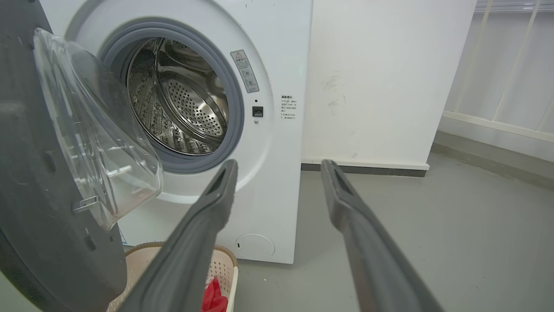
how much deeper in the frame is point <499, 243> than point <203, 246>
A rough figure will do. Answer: approx. 64 cm
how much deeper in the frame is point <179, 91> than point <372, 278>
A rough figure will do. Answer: approx. 78 cm
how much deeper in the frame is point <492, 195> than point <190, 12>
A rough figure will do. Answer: approx. 58 cm
